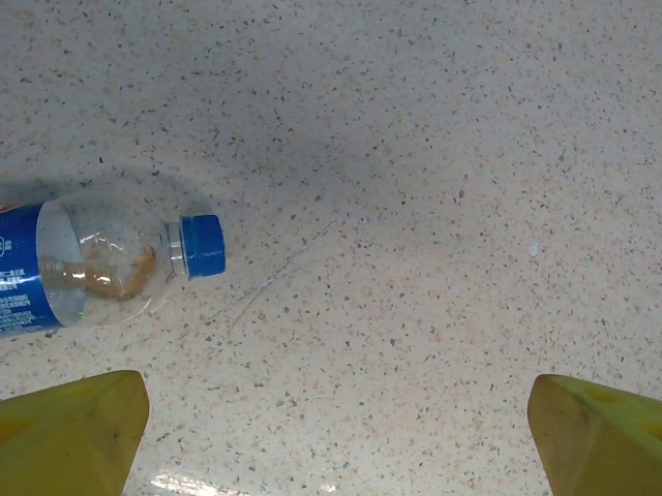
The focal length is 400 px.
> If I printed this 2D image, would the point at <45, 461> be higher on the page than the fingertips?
No.
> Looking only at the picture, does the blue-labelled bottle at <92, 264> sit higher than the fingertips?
Yes.
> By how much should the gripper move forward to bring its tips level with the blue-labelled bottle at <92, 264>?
Roughly 8 cm.
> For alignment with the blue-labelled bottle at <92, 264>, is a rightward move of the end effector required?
no
